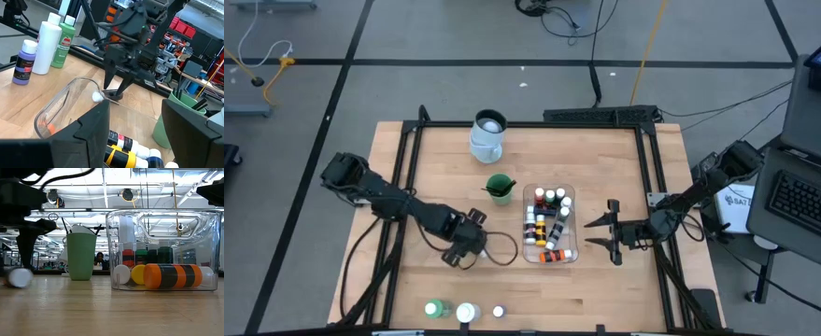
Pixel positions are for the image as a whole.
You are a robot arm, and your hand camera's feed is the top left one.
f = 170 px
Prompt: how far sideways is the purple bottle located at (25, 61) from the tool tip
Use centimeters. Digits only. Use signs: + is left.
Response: +21.1

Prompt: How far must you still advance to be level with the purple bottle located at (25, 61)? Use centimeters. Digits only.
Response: 24.3

